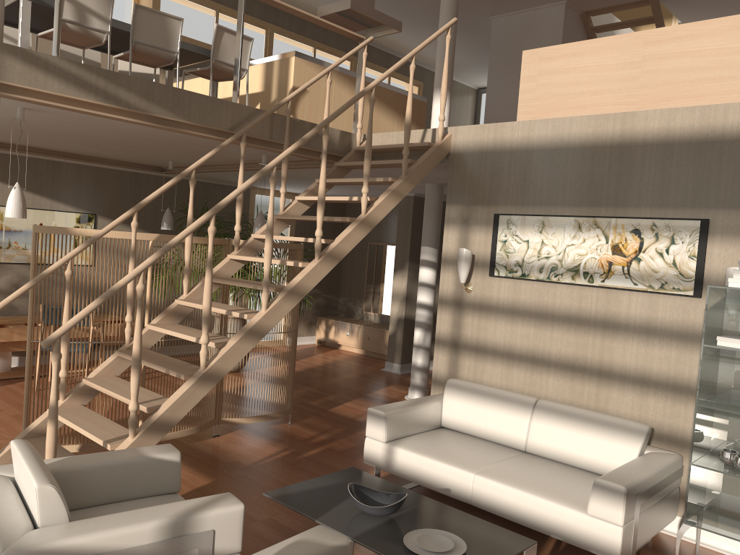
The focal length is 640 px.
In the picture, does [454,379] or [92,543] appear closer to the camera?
[92,543]

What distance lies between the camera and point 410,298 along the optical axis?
8.59 metres

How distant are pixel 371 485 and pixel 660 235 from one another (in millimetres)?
2415

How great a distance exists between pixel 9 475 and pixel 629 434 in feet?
10.7

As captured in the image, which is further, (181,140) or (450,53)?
(450,53)

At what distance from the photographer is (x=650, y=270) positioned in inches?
164

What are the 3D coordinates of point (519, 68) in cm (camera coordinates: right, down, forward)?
(209, -292, 895)

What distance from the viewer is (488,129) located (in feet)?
16.5

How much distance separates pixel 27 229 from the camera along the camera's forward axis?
23.6 feet

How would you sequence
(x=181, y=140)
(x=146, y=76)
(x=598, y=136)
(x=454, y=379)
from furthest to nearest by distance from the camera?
1. (x=146, y=76)
2. (x=181, y=140)
3. (x=454, y=379)
4. (x=598, y=136)

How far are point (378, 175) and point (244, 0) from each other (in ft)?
7.45

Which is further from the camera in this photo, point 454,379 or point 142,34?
point 142,34

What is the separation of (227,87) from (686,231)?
5358 millimetres

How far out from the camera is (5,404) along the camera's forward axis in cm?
578

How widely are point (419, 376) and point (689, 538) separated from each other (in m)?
3.47

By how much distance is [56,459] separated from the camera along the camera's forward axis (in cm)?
296

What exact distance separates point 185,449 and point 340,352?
505 cm

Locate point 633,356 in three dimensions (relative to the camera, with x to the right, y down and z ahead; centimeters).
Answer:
(175, 53, 425)

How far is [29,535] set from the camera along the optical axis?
88.1 inches

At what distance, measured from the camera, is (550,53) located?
16.1ft

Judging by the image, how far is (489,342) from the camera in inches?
197

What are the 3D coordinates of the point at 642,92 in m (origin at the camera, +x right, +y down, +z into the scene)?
(1.88, -1.28, 4.43)

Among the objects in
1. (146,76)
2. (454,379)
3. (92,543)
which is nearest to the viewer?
(92,543)
